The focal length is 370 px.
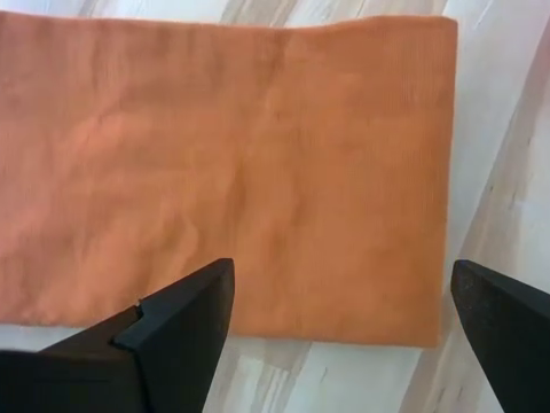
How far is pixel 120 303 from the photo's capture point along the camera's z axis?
0.498ft

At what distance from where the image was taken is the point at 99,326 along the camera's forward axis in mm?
69

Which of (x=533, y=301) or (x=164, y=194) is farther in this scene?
(x=164, y=194)

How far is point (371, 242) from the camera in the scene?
0.138m

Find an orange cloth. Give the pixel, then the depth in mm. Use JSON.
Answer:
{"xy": [195, 161], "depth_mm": 152}

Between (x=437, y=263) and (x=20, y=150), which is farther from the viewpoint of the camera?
(x=20, y=150)

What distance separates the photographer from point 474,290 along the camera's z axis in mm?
89

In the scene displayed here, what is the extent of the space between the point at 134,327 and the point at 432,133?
111mm

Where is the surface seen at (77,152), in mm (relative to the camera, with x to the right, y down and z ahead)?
(-78, -22, 156)

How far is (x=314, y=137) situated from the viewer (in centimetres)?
14.3

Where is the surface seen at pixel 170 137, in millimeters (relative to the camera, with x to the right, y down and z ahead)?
(-41, -28, 153)

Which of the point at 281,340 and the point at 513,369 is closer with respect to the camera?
the point at 513,369

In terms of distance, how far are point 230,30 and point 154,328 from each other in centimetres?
12.2

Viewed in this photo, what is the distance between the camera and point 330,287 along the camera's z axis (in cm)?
14.1

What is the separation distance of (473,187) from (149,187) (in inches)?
5.26

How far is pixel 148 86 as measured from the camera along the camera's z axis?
0.154 metres

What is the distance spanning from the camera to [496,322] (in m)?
0.080

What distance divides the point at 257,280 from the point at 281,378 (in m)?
0.044
